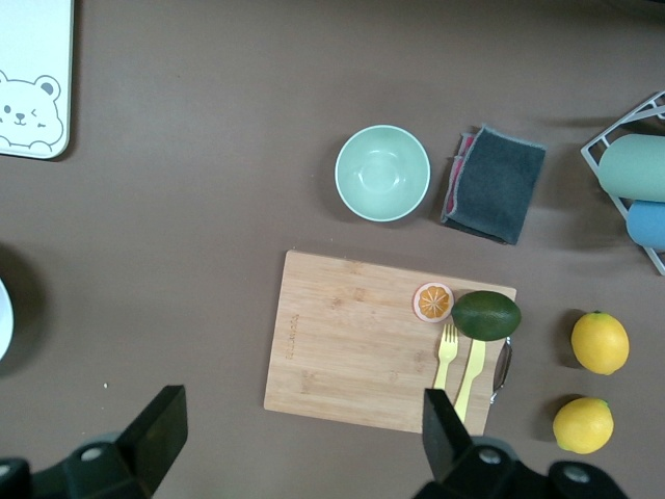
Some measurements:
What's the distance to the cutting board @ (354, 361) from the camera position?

Around 0.580 meters

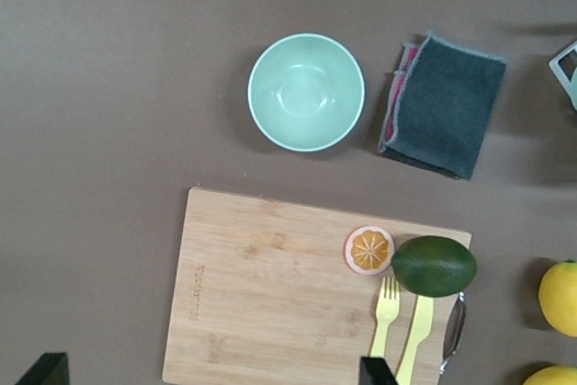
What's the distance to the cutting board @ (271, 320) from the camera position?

Around 0.579 meters

